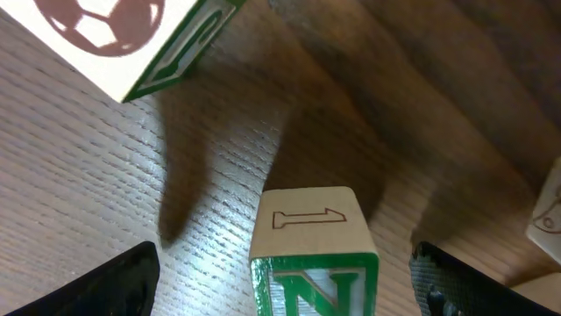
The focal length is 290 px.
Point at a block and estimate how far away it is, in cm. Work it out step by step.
Location: (314, 262)
Endpoints: (250, 251), (376, 251)
Size in the image = 376 - 250 = 126 px
Actual size ~ 2.9 cm
Depth = focal length * actual size / size in the image = 290 * 2.9 / 126 = 6.7 cm
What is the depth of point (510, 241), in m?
0.097
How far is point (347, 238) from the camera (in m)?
0.068
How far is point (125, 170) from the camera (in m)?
0.091
